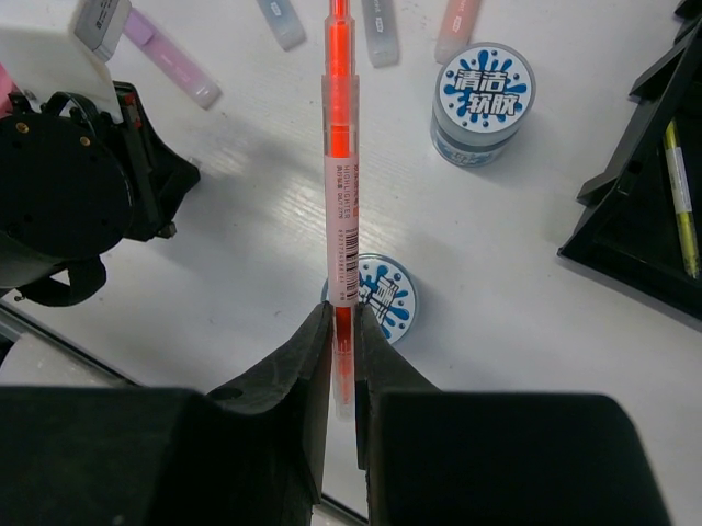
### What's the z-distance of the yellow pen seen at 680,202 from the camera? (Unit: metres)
Looks like 0.311 metres.

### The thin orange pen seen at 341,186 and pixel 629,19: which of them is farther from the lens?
My answer is pixel 629,19.

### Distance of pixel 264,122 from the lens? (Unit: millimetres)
It's roughly 365 millimetres from the lens.

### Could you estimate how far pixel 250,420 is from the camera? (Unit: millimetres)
Estimated at 44 millimetres.

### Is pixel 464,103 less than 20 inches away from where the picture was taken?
yes

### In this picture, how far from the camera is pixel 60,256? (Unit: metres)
Estimated at 0.155 metres.

